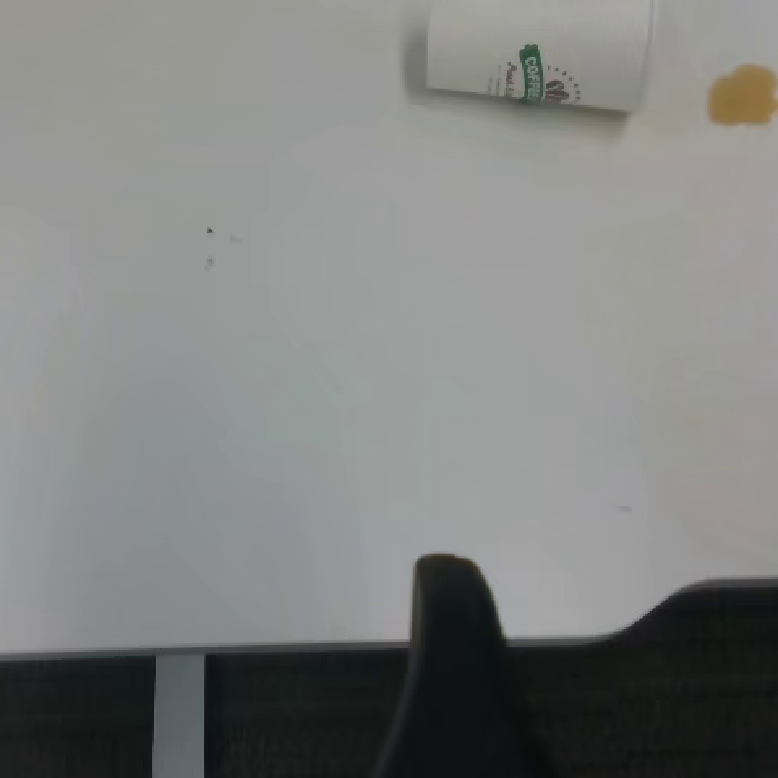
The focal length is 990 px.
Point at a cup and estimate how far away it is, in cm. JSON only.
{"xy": [540, 54], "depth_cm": 55.2}
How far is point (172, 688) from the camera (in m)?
1.383
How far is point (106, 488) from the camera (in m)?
0.501
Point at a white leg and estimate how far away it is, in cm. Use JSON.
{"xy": [179, 713], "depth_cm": 136.8}
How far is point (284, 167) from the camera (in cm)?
58.1
